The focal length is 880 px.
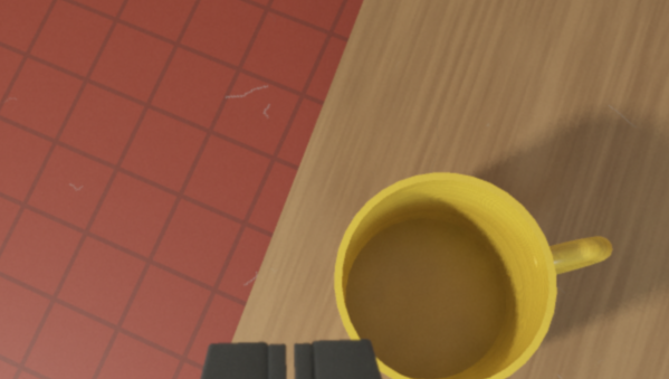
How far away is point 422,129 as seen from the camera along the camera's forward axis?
1.588 feet

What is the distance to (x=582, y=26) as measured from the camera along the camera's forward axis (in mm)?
492

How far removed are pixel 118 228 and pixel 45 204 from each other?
4.4cm

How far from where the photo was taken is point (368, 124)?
19.11 inches

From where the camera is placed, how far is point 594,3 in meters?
0.495

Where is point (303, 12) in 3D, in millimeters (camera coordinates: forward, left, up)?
(500, 18, 100)

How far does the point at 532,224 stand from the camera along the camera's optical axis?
1.192ft

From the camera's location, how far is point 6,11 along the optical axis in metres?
0.505

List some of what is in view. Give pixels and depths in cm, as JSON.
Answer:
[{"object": "mug", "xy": [451, 281], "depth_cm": 46.4}]

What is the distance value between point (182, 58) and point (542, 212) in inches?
8.48

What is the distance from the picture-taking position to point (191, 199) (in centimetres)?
48.1

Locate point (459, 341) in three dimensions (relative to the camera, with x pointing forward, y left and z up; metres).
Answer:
(0.459, -0.064, -0.078)

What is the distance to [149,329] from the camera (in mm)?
469
